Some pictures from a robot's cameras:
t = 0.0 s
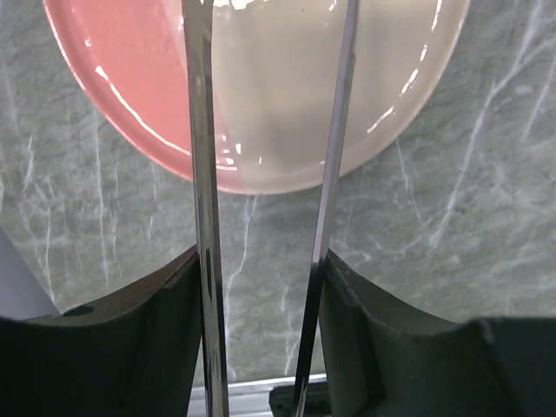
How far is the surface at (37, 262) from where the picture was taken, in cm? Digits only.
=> 26.3
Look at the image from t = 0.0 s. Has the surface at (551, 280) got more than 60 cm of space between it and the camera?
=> no
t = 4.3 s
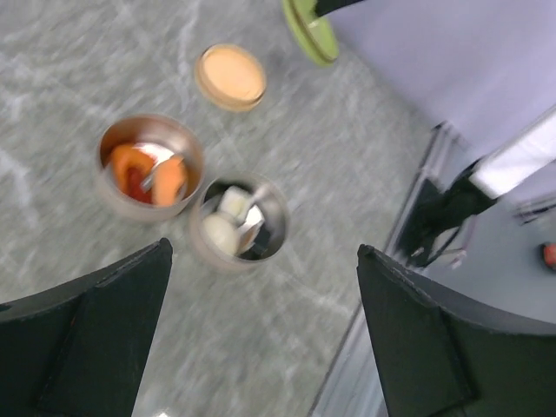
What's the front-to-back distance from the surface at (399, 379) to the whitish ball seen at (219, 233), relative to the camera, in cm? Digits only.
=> 29.8
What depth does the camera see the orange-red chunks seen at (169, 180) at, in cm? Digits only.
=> 40.6
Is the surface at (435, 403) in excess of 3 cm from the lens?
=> yes
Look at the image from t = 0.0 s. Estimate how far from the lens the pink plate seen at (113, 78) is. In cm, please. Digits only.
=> 18.7
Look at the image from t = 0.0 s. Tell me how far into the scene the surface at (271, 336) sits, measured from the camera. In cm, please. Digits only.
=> 29.1
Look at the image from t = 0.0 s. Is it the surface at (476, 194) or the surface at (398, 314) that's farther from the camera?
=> surface at (476, 194)
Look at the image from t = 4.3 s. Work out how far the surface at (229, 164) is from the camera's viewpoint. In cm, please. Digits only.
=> 49.0
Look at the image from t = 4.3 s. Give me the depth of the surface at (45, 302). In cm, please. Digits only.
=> 8.1
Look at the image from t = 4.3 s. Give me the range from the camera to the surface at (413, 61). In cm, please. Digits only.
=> 73.6
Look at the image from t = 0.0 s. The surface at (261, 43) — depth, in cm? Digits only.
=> 18.0
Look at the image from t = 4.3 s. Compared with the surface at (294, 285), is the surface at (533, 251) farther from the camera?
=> yes
